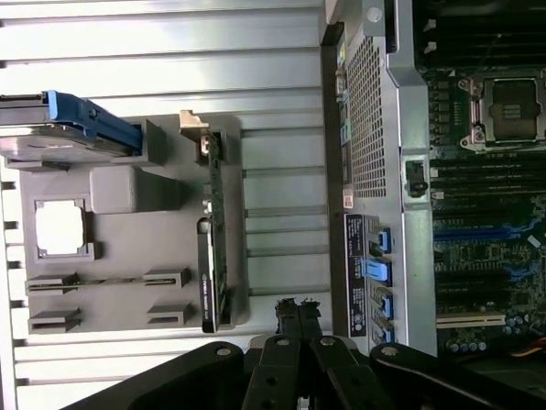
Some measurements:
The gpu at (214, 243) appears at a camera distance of 11.2 in.
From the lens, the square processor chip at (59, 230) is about 13.4 in away.
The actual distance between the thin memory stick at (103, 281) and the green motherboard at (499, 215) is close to 15.3 in.
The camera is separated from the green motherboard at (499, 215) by 13.5 in.
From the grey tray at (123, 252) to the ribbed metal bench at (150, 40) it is 8.3 in.
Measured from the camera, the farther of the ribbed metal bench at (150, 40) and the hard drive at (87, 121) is the ribbed metal bench.
